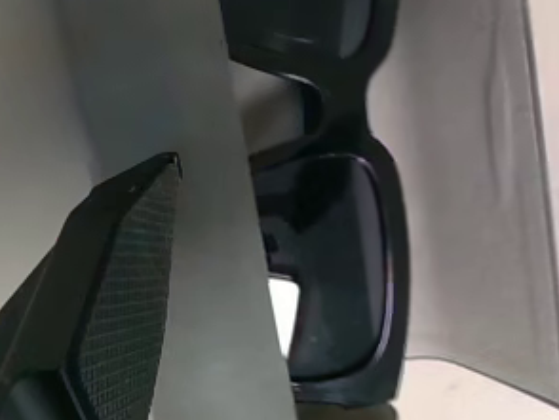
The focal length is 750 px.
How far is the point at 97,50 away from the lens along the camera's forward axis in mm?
151

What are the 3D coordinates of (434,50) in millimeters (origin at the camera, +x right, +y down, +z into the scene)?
(40, -41, 188)

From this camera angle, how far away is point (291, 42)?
0.17 metres

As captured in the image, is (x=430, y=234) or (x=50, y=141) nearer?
(x=50, y=141)

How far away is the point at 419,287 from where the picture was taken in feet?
0.72

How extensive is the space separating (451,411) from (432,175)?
88 mm

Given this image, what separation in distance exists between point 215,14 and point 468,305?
0.354 ft

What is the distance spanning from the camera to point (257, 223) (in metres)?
0.16

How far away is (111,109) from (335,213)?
2.20 inches

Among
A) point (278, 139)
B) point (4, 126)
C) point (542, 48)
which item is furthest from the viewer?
point (542, 48)

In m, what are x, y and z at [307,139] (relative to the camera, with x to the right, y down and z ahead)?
(0.007, -0.016, 0.173)

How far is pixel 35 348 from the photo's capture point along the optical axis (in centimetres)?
8.7

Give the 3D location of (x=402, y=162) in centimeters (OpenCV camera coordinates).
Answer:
(3.5, -1.4, 21.2)

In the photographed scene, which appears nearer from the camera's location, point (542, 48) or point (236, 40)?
point (236, 40)

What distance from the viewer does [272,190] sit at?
0.17m

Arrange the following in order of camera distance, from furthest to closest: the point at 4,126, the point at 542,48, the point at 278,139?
the point at 542,48 > the point at 278,139 > the point at 4,126

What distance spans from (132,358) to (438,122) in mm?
117

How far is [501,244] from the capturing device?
18.7 cm

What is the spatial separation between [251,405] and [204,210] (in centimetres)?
4.3

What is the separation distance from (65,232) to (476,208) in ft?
0.39

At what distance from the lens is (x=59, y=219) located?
0.528 feet

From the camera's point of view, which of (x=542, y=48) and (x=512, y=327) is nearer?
(x=512, y=327)

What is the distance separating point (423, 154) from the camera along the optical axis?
0.20m
